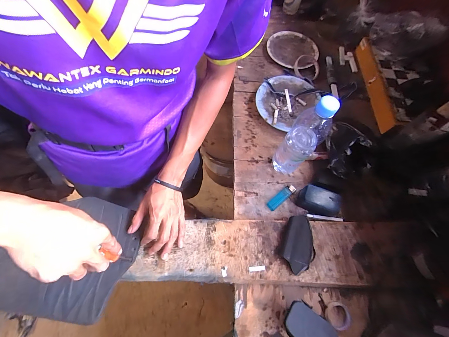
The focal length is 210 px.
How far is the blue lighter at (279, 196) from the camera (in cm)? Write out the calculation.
Endpoints: (268, 208), (293, 186)
True size ~ 8.1 cm
Size in pixels = sqrt((293 - 268)**2 + (208 - 186)**2) = 33 px
Depth = focal length * true size / size in pixels = 210 * 8.1 / 33 = 51.5 cm
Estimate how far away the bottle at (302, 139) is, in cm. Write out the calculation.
Endpoints: (333, 95), (282, 172)
True size ~ 19.3 cm
Size in pixels = sqrt((333 - 282)**2 + (172 - 95)**2) = 92 px
Depth = focal length * true size / size in pixels = 210 * 19.3 / 92 = 44.1 cm
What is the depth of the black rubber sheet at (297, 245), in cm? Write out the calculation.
Endpoints: (290, 217), (299, 274)
True size ~ 12.6 cm
Size in pixels = sqrt((299 - 290)**2 + (274 - 217)**2) = 58 px
Depth = focal length * true size / size in pixels = 210 * 12.6 / 58 = 45.6 cm
